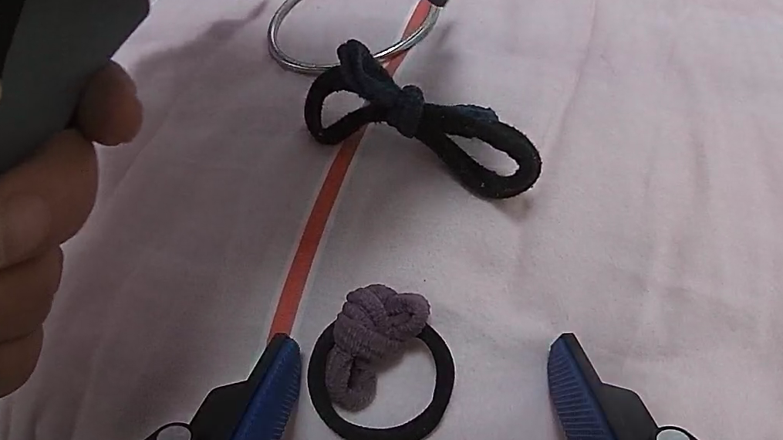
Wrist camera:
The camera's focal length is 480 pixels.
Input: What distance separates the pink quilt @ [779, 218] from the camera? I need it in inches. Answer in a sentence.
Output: The distance between the lens and the pink quilt @ [779, 218] is 4.7 in.
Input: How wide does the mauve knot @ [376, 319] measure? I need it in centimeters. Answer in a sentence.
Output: The real width of the mauve knot @ [376, 319] is roughly 1.5 cm.
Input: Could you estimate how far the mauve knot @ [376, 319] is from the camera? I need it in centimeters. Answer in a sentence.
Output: Seen from the camera, the mauve knot @ [376, 319] lies at a depth of 10.8 cm.
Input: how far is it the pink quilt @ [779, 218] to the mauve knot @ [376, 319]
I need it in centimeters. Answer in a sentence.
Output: The pink quilt @ [779, 218] and the mauve knot @ [376, 319] sit about 12.6 cm from each other.
